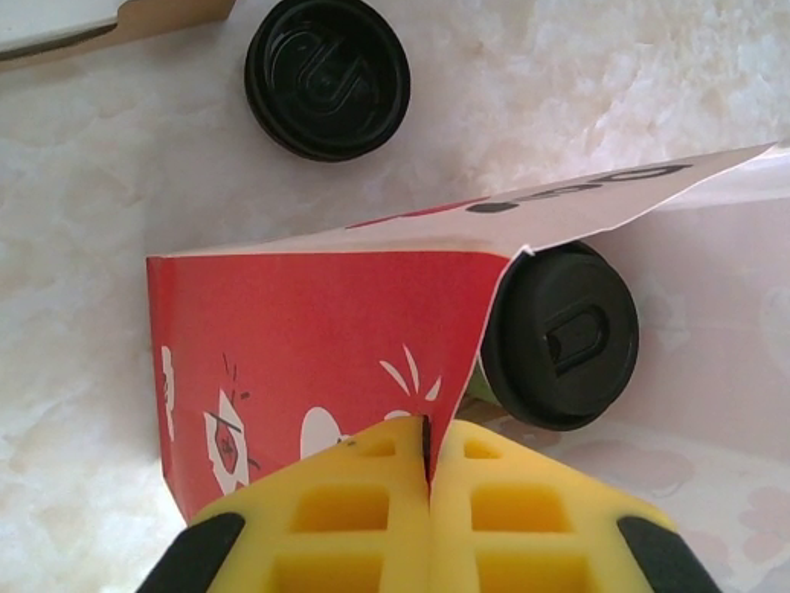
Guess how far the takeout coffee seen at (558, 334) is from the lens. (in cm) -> It's about 25.7 cm away.
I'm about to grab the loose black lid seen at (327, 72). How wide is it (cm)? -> About 8.9 cm across.
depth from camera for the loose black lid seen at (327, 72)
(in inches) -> I'd say 13.1 in.
